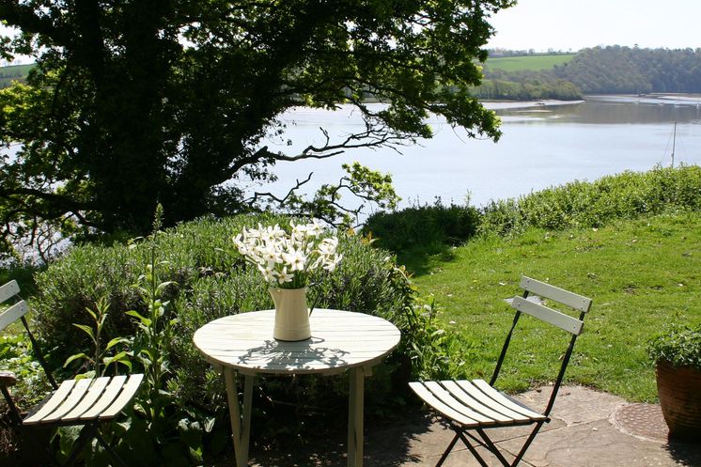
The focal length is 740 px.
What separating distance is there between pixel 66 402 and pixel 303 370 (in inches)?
49.5

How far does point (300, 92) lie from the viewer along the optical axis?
1365 cm

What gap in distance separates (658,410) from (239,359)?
3016mm

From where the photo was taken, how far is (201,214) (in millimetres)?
12506

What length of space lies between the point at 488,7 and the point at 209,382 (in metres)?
10.6

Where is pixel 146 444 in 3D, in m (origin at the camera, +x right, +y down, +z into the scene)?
(-1.07, 1.11, 3.88)

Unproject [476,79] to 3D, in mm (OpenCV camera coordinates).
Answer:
(2276, -2773, 13255)

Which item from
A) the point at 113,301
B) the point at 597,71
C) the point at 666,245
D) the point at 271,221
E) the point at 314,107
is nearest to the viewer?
the point at 113,301

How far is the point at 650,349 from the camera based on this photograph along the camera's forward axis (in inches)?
167

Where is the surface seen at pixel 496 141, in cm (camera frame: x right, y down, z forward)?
(269, -170, 1353)

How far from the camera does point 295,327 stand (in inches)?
130

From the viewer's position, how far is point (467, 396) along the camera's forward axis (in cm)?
359

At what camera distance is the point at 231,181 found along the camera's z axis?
542 inches

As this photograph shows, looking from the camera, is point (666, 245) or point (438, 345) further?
point (666, 245)

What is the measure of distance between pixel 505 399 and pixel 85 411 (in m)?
1.94

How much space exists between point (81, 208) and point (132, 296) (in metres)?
8.63

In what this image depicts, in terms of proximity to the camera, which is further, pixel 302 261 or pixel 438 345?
pixel 438 345

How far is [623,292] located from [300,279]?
5.56 metres

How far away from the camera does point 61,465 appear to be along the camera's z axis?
11.3 feet

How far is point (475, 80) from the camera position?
13263 millimetres

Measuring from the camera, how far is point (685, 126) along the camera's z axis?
28461mm

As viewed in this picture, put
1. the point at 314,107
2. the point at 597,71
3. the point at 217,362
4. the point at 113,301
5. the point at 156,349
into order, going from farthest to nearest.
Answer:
1. the point at 597,71
2. the point at 314,107
3. the point at 113,301
4. the point at 156,349
5. the point at 217,362

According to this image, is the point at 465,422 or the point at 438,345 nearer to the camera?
the point at 465,422
